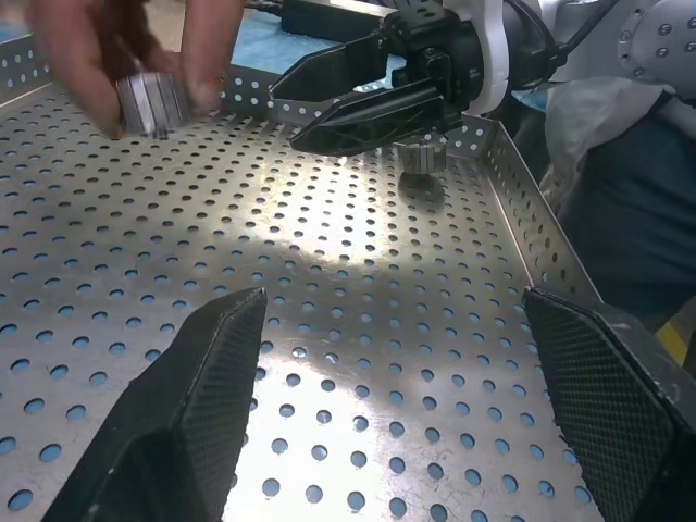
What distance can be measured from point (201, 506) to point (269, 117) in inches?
15.37

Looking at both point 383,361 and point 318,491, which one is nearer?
point 318,491

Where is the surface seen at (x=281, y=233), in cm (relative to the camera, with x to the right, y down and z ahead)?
(-4.2, -1.9, 26.9)

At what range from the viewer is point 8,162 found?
0.913 feet

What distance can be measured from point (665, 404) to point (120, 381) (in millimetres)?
179

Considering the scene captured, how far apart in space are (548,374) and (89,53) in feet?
0.633

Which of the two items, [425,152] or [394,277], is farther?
[425,152]

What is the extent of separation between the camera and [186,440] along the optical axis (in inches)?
2.38

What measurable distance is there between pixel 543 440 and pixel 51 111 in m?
0.417

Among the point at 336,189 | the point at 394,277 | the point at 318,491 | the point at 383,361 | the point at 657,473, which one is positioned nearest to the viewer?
the point at 657,473

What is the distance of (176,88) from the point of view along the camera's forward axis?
0.174m

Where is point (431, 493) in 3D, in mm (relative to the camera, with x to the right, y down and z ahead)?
(31, 86, 158)

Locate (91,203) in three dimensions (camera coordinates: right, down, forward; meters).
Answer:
(-0.157, -0.037, 0.259)

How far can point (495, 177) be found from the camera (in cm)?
38.2

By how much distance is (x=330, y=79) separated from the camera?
27.4cm

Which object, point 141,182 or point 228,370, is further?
point 141,182

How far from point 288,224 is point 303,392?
126 mm

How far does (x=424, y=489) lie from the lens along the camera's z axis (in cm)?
15.9

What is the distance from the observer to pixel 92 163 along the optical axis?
0.294 metres

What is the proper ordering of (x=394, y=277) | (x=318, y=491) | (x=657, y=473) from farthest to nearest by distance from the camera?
(x=394, y=277) > (x=318, y=491) > (x=657, y=473)

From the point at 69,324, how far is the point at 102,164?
0.499ft

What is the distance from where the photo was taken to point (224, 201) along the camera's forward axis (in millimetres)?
285

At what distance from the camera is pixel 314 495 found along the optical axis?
0.494 feet
